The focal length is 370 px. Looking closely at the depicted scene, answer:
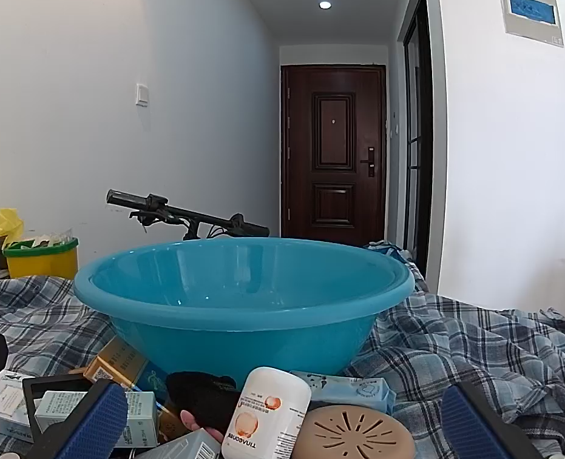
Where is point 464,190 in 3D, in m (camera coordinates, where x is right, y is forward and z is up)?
(0.780, 1.472, 0.187)

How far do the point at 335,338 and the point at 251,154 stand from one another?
294.1 centimetres

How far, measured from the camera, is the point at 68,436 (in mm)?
67

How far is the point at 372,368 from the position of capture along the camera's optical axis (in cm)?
29.9

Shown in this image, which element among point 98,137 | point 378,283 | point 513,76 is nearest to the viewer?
point 378,283

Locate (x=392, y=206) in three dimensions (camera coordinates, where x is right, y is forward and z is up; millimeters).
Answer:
(1107, 3654, 247)

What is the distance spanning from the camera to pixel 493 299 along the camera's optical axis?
1.510 m

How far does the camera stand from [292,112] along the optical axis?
4.187m

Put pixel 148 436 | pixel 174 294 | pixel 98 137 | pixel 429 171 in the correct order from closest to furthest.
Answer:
pixel 148 436 → pixel 174 294 → pixel 98 137 → pixel 429 171

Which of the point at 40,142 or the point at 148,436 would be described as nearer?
the point at 148,436

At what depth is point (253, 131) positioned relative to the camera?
3.178 meters

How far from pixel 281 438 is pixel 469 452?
122 mm

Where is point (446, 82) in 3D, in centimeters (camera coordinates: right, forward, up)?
(69.8, 141.3, 65.0)

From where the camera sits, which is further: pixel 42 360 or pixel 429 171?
pixel 429 171

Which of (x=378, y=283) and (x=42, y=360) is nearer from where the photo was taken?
(x=42, y=360)

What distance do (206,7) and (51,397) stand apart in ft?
7.597

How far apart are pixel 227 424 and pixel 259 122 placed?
10.866 ft

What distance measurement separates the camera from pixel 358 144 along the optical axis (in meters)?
4.096

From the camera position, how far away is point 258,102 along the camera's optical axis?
3.243m

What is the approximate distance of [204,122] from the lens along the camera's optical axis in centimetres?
211.0

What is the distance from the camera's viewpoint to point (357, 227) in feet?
13.913

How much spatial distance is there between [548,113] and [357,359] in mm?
1651

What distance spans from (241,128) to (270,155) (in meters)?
1.050
